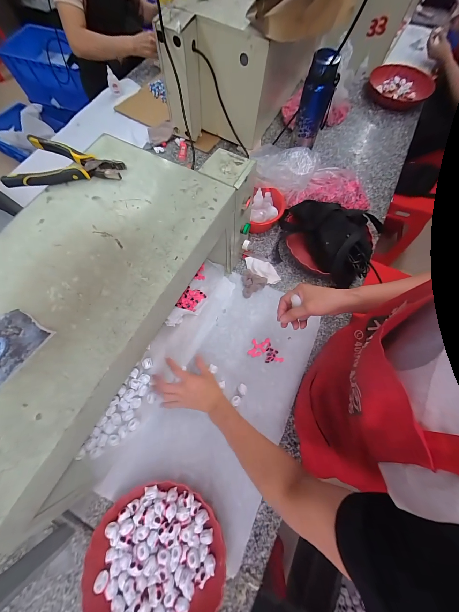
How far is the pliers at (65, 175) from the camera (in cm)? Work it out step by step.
Edges: (1, 177), (126, 169)
Physical span across the line of sight ≈ 22.2 cm
Span in pixels = √((126 - 1)² + (177 - 169)²) = 125 px
Focal length ≈ 230 px
Distance = focal length · physical span / span in pixels = 230 · 22.2 / 125 = 40.8 cm
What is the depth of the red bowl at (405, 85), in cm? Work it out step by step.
Edges: (366, 88), (435, 88)
Physical span across the line of sight ≈ 27.4 cm
Span in pixels = 435 - 366 = 69 px
Distance = focal length · physical span / span in pixels = 230 · 27.4 / 69 = 91.3 cm
